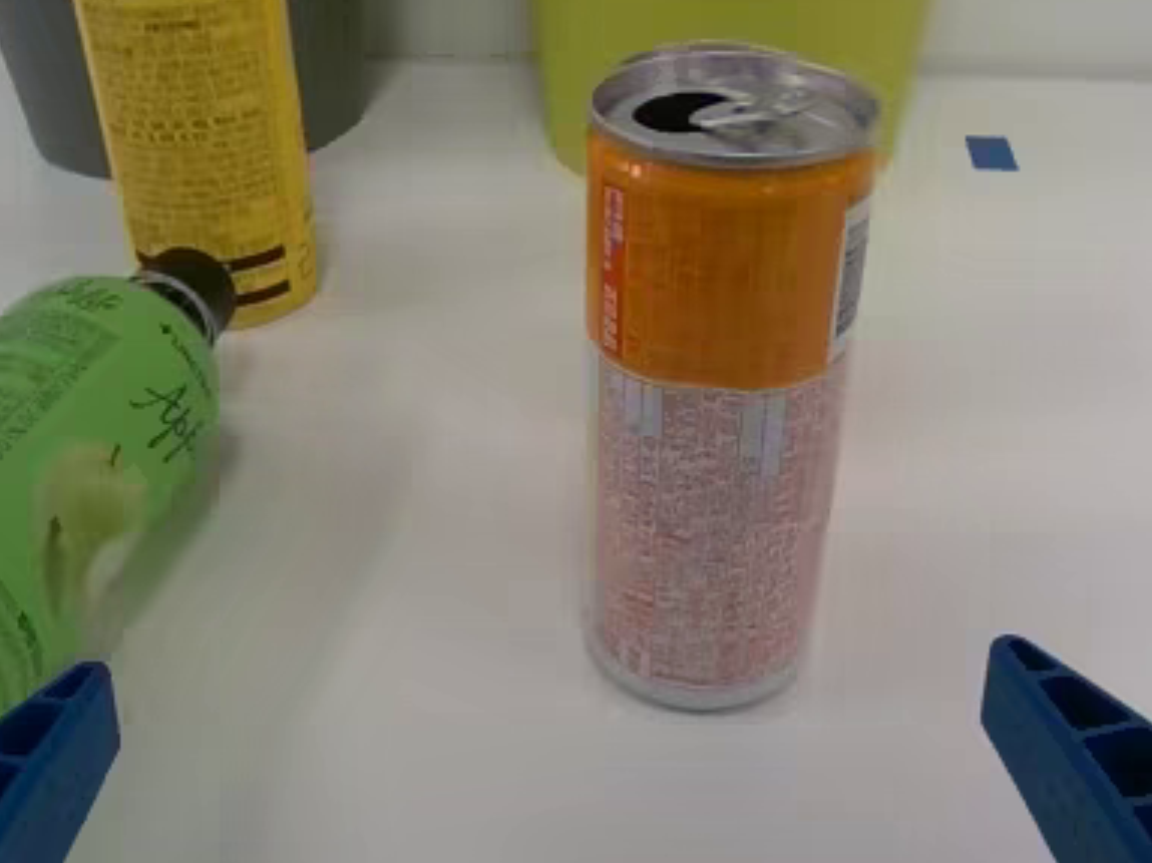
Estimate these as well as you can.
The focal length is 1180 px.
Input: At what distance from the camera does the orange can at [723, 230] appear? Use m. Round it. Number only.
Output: 0.19
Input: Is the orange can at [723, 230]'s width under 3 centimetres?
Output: no
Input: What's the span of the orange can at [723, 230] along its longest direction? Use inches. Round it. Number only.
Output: 6
